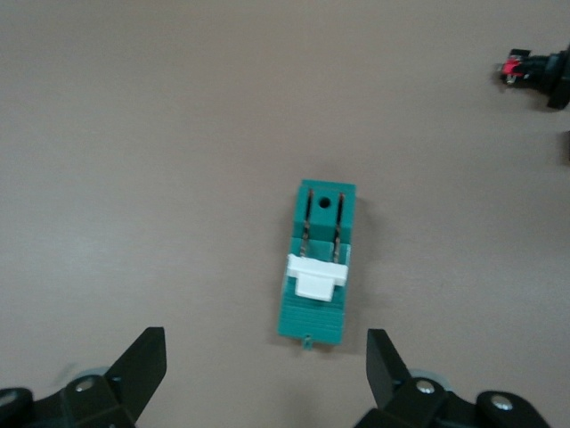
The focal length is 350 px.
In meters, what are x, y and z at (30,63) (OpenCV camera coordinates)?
(-0.285, -0.171, 0.380)

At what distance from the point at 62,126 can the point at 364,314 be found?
1.112 ft

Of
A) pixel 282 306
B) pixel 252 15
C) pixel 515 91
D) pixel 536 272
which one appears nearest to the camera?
pixel 282 306

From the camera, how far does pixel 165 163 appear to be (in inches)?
12.51

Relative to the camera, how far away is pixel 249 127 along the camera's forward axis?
325mm

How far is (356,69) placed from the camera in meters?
0.341

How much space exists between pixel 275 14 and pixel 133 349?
14.64 inches

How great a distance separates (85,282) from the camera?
281 mm

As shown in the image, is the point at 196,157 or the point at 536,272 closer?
the point at 536,272

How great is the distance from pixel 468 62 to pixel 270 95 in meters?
0.195

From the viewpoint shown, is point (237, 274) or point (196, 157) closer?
point (237, 274)

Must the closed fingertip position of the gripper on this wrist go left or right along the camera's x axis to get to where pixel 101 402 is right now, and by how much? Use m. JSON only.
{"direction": "left", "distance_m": 0.043}

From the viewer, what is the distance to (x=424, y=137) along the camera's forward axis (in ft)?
1.006

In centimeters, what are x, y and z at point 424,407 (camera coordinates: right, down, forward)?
(3.8, 5.3, 9.6)

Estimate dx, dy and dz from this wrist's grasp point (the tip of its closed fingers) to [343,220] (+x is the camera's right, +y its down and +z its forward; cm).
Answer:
(4.8, -6.0, 7.0)

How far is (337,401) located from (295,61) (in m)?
0.309

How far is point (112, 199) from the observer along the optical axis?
30.9cm

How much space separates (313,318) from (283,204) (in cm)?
10.3

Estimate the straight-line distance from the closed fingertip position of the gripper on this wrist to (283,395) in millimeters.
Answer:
97

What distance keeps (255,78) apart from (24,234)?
256 millimetres

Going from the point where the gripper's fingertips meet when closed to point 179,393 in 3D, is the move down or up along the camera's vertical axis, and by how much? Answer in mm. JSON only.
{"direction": "down", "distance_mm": 63}

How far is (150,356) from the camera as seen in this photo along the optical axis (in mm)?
135

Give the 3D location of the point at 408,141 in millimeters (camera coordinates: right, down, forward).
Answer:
(107, -68, 307)

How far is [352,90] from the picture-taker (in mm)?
332

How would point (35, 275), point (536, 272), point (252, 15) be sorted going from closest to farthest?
point (536, 272) → point (35, 275) → point (252, 15)

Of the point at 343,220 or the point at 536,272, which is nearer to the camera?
the point at 343,220

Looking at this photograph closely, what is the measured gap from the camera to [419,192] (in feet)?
0.944
